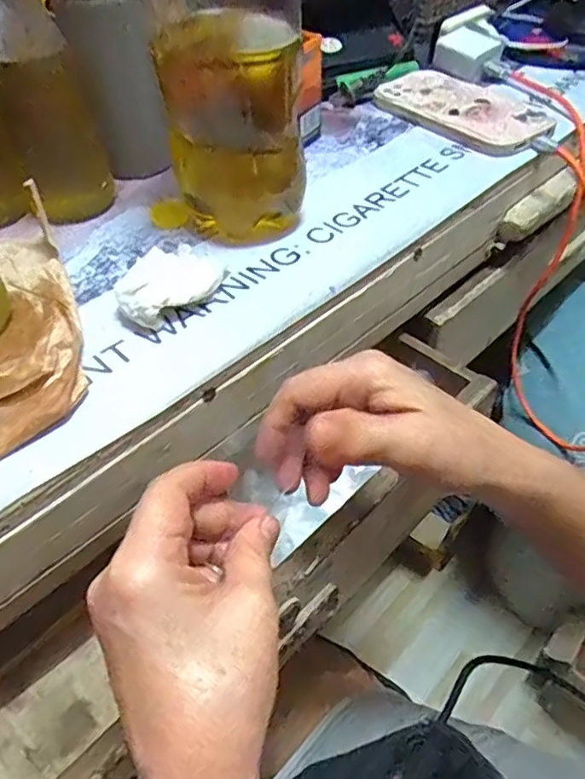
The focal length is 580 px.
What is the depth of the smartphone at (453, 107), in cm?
54.6
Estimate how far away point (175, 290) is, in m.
0.376
